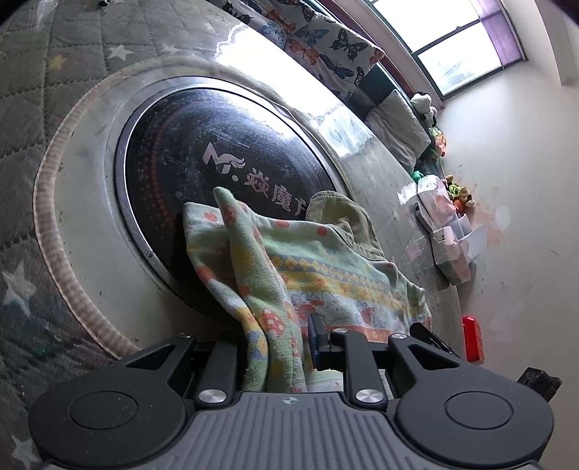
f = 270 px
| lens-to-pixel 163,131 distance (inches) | 6 |
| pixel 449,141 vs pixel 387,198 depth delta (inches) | 69 |
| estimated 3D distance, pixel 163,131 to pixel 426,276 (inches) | 18 |
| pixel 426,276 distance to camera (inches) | 17 |
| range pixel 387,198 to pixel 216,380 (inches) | 16 |
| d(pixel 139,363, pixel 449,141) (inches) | 114 |
